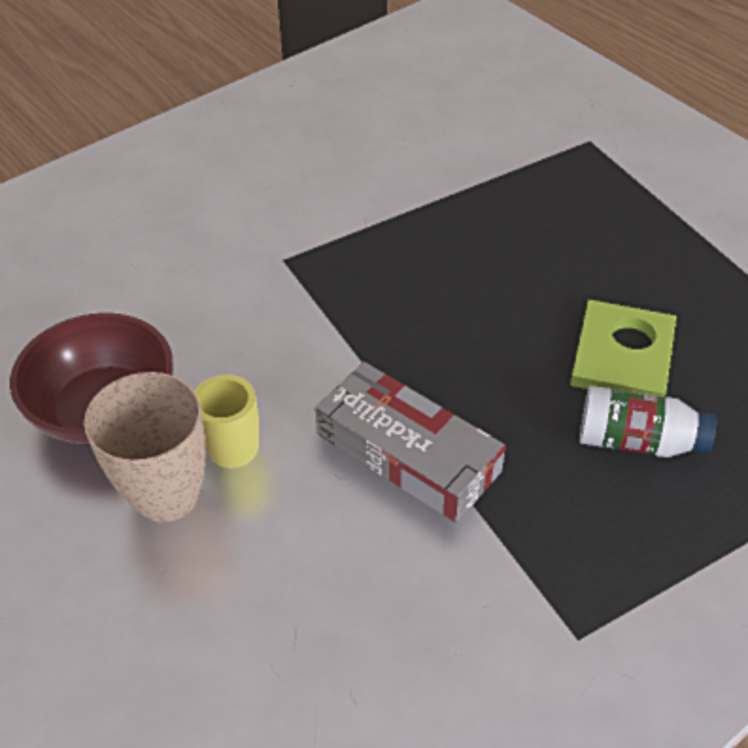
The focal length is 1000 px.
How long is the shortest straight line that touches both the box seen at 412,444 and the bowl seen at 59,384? Roughly 0.11 meters.
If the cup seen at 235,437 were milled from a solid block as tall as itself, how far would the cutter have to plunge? Roughly 0.06 meters.
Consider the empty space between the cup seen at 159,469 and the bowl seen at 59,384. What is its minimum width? Roughly 0.01 meters.
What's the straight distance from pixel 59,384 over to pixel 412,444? Roughly 0.29 meters.
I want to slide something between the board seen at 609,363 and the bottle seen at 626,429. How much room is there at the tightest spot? Roughly 0.02 meters.
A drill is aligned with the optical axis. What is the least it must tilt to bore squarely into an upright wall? Roughly 48°.
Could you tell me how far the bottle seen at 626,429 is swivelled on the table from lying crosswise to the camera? Roughly 12°.
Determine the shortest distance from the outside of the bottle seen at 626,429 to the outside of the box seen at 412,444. Roughly 0.06 meters.
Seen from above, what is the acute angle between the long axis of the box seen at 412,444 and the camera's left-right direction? Roughly 39°.
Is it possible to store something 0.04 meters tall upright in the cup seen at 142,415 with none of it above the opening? Yes.
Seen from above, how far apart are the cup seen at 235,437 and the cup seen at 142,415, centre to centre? Roughly 0.06 meters.
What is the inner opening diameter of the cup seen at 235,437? Roughly 0.04 meters.
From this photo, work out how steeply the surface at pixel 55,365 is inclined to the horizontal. Roughly 56°.
